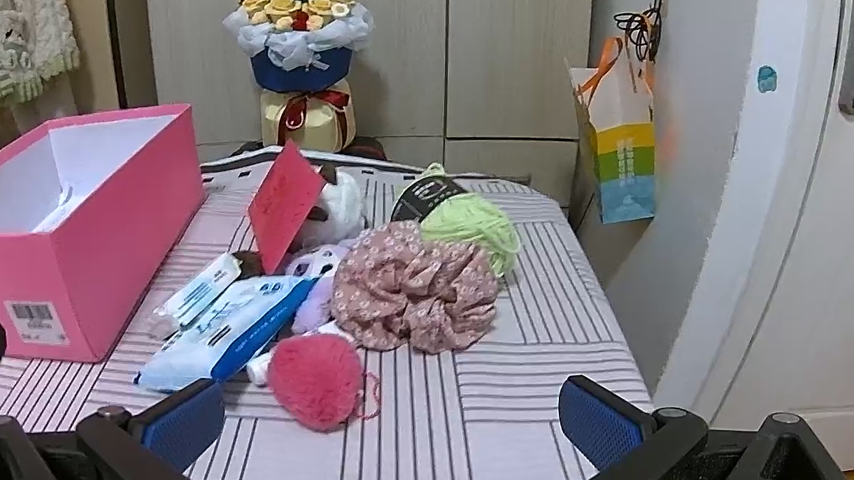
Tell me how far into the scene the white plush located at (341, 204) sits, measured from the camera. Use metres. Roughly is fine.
0.43 m
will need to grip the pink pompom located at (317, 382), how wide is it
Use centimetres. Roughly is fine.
6 cm
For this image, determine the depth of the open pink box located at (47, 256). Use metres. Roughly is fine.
0.27 m
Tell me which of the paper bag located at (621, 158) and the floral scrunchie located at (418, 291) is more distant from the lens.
The paper bag
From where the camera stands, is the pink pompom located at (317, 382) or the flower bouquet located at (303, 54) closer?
The pink pompom
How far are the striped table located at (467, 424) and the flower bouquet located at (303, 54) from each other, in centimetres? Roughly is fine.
74 cm
